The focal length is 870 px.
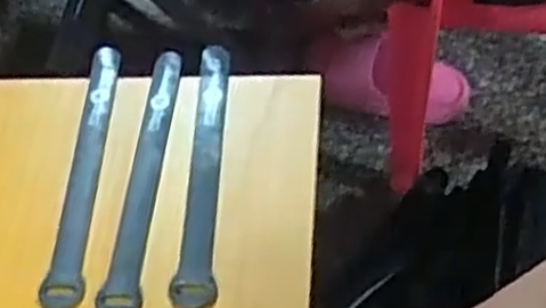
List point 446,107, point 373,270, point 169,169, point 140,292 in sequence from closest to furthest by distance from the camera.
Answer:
point 140,292 → point 169,169 → point 373,270 → point 446,107

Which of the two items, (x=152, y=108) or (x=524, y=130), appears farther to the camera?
(x=524, y=130)

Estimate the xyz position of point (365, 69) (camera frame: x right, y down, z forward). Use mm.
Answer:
(134, -123, 1259)

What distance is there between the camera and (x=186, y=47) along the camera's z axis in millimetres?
1279

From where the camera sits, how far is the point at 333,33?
1261 millimetres

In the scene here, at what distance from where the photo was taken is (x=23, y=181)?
1.815 feet

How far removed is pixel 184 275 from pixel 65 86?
169 millimetres

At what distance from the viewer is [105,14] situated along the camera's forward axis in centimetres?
142.9

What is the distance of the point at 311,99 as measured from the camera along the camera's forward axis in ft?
1.996

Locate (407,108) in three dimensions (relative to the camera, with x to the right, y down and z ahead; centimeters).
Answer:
(17.2, -5.7, 110.8)

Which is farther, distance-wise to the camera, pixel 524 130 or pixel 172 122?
pixel 524 130

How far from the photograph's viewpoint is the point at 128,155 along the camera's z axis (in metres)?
0.572

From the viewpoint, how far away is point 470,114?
50.18 inches

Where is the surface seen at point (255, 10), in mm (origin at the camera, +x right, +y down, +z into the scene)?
(-24, -200, 1219)

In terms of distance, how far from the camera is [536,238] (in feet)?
3.452

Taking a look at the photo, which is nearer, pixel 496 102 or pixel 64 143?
pixel 64 143

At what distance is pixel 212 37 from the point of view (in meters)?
1.217

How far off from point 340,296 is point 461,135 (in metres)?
0.379

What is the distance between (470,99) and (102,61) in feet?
2.549

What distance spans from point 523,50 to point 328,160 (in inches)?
14.89

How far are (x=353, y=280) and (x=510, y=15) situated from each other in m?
0.348

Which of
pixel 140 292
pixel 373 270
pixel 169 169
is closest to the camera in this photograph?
pixel 140 292

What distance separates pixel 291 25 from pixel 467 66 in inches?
11.66
